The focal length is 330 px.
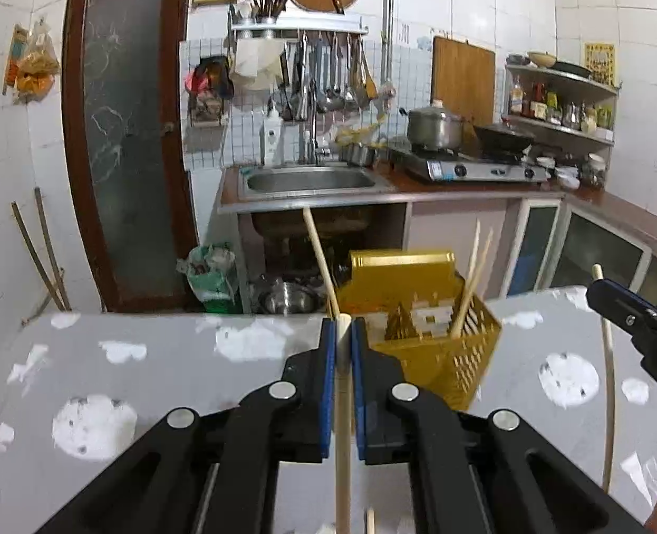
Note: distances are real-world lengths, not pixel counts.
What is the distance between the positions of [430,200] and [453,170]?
0.612 ft

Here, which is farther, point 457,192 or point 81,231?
point 81,231

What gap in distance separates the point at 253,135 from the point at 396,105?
0.701m

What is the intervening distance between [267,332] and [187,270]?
0.968 m

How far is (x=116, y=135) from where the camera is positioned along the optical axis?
1183 millimetres

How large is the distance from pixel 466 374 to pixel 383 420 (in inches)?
9.81

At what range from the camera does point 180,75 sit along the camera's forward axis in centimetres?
113.1

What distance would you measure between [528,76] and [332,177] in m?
1.411

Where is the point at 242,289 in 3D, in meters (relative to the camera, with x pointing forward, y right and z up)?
(1.115, -0.300, -0.080)

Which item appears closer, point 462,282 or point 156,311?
point 462,282

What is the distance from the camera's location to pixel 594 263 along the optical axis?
45.69 inches

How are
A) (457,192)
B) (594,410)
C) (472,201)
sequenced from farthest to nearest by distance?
(472,201)
(457,192)
(594,410)

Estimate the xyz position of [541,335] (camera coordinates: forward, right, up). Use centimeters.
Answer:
(41.7, 32.5, -11.0)

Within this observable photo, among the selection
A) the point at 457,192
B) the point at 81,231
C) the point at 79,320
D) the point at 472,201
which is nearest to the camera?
the point at 79,320

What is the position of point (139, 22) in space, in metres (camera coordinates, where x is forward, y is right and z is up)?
(0.952, -0.859, 1.056)

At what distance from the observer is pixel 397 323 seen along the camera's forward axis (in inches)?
12.98

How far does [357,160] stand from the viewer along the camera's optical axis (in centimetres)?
139.5

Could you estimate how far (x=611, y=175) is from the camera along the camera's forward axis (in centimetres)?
134.9

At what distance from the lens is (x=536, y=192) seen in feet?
3.956

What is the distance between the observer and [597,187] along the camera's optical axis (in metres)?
1.394

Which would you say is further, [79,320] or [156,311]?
[156,311]

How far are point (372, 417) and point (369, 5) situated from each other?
167.3 cm

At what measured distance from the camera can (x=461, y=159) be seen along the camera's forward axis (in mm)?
1181
